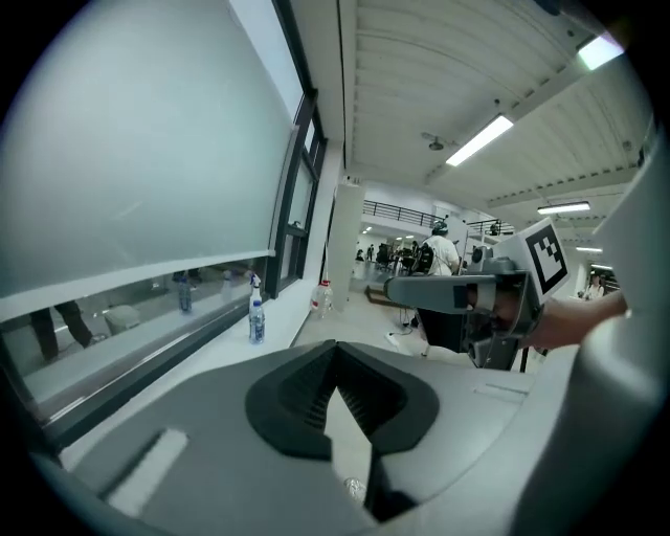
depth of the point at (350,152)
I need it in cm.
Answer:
267.2 centimetres
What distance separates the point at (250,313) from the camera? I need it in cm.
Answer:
75.0 centimetres
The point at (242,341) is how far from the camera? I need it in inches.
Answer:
29.6 inches
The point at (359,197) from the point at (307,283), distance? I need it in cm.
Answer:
145.3 centimetres
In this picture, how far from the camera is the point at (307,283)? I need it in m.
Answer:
2.215 metres
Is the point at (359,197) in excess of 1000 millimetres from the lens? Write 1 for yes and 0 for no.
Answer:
1
